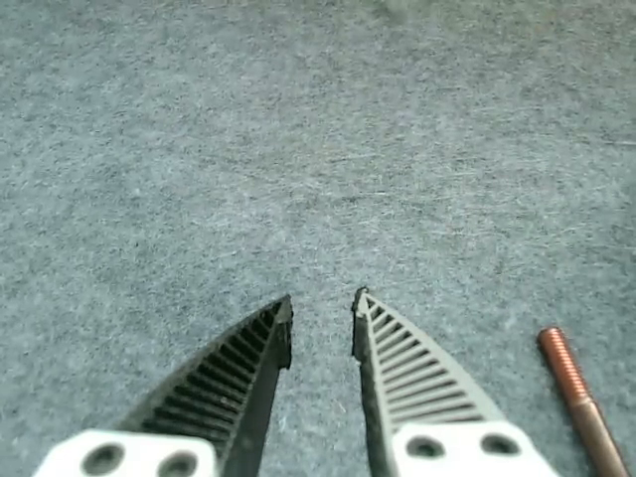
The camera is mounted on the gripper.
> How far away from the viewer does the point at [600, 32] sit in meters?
0.265
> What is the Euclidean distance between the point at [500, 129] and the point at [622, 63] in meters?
0.088
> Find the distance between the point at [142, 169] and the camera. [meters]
0.243
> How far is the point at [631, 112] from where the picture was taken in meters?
0.235
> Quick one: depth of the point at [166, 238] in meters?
0.221
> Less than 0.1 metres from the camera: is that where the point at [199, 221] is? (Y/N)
N
